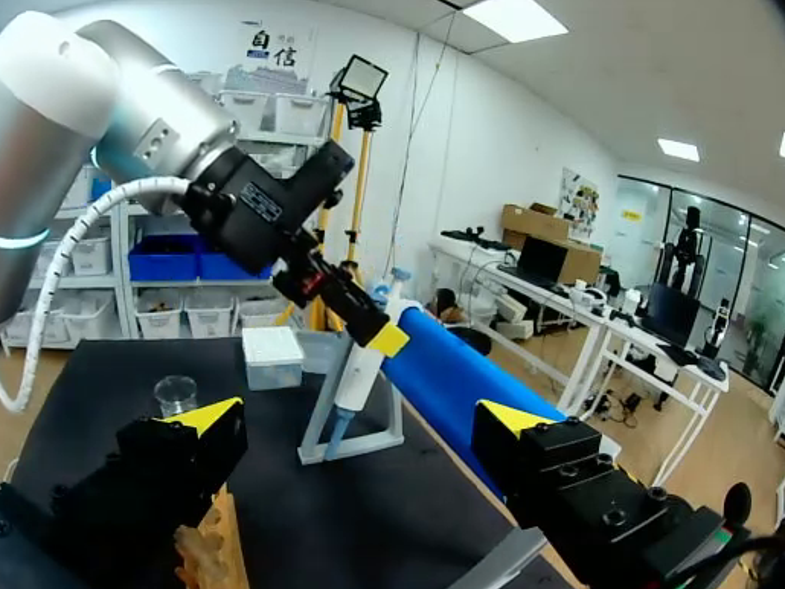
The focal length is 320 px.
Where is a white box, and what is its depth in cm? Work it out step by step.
Location: (272, 350)
Edge pixels: (246, 359), (304, 357)
Size in the image = sqrt((304 - 246)^2 + (359 - 357)^2) = 58 px
Real size ≈ 10.4 cm
Distance from the camera = focal length * real size / size in the image = 320 * 10.4 / 58 = 57.4 cm
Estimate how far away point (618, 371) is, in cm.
225.6
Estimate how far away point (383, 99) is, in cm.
224.7
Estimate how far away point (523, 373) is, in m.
2.20
